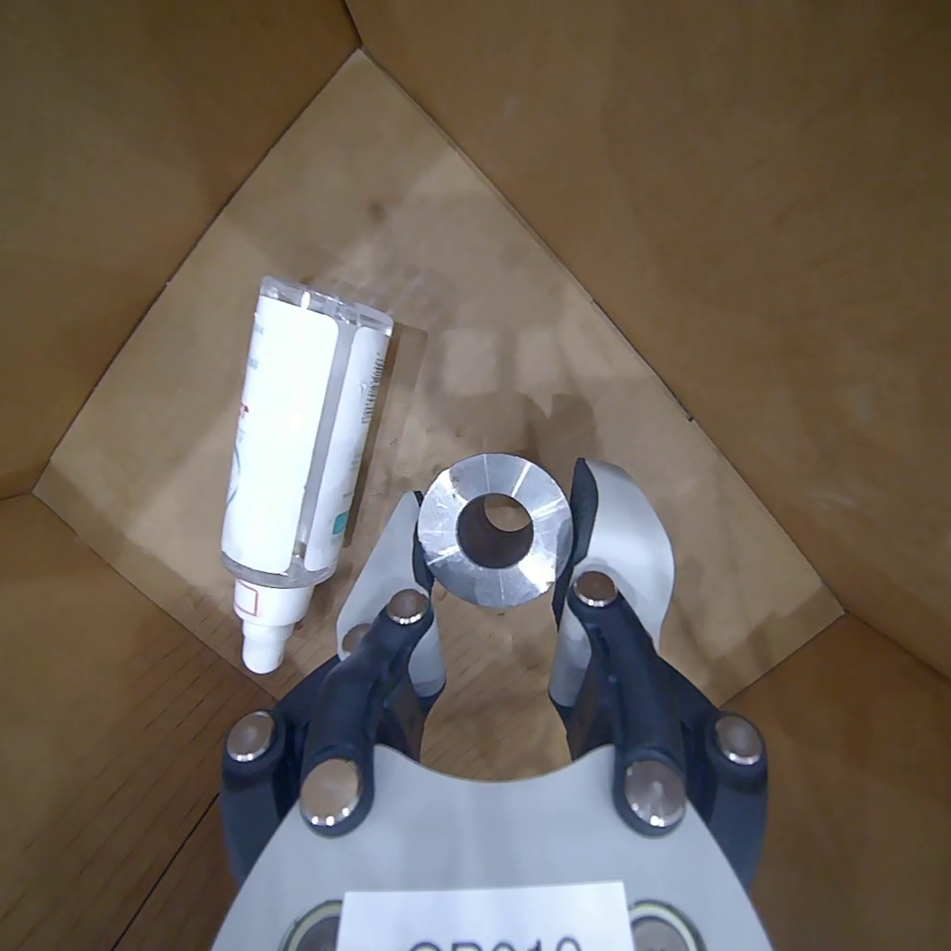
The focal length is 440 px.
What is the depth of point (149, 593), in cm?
18.3
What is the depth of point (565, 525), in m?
0.100
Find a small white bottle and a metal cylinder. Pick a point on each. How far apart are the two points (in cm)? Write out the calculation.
Small white bottle: at (316, 357), depth ~ 12.5 cm
Metal cylinder: at (488, 559), depth ~ 10.3 cm
Offset across the image ~ 7.5 cm
Depth offset = 12.5 - 10.3 = 2.2 cm
Total distance = sqrt(offset across the image**2 + depth offset**2) = sqrt(7.5**2 + 2.2**2) = 7.8 cm
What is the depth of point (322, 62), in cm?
12.8
